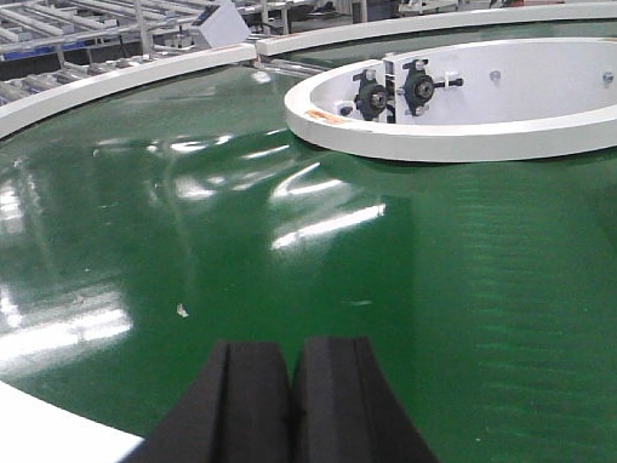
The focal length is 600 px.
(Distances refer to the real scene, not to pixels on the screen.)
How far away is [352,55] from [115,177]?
34.75 inches

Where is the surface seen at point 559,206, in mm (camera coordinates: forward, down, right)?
(558, -23, 230)

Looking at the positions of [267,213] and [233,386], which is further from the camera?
[267,213]

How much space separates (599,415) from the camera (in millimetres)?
323

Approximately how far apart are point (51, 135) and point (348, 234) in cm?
68.8

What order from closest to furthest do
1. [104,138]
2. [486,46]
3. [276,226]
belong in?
[276,226] → [104,138] → [486,46]

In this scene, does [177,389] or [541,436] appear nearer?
[541,436]

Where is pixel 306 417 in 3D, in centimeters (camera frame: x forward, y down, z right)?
(9.4, 2.9, 0.0)

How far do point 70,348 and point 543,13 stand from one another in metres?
1.544

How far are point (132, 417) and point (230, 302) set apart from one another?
129 millimetres

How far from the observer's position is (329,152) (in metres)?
0.776

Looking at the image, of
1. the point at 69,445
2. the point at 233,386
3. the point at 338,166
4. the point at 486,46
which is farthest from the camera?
the point at 486,46

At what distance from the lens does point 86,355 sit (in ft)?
1.358

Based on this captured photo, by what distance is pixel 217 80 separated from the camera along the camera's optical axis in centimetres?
133.0

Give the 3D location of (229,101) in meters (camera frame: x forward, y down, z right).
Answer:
(1.125, -0.247, -0.148)

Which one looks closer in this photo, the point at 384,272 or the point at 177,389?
the point at 177,389

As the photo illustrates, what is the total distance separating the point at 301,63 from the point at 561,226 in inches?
40.28

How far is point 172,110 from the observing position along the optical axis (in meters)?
1.097

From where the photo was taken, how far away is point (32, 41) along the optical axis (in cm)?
202.1

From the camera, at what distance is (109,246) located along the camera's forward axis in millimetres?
575

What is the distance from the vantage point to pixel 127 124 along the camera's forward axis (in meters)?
1.029

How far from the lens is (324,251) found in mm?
524

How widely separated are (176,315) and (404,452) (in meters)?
0.382
